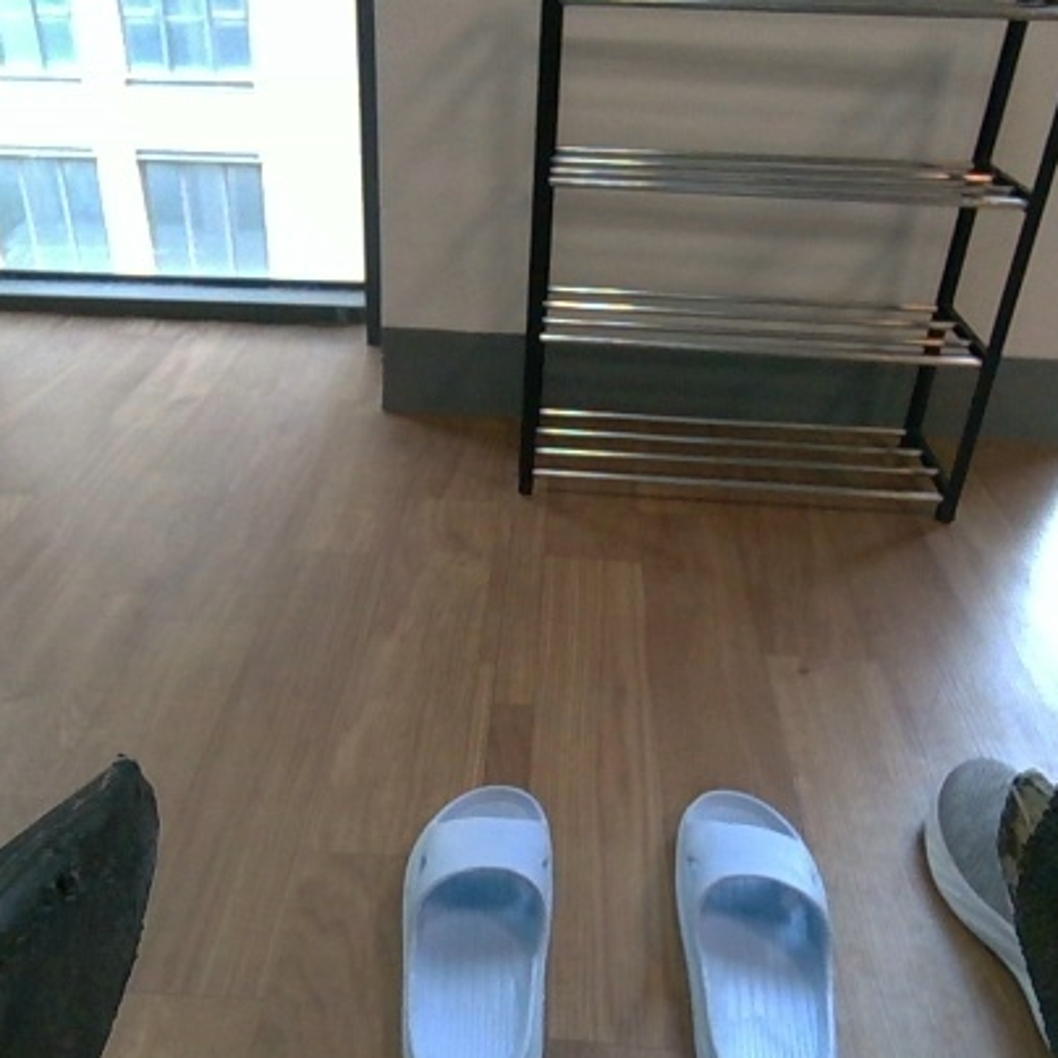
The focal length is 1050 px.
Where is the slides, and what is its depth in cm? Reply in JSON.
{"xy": [483, 941], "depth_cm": 67.1}
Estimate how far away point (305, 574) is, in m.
1.074
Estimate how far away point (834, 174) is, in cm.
114.7
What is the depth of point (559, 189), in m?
1.232
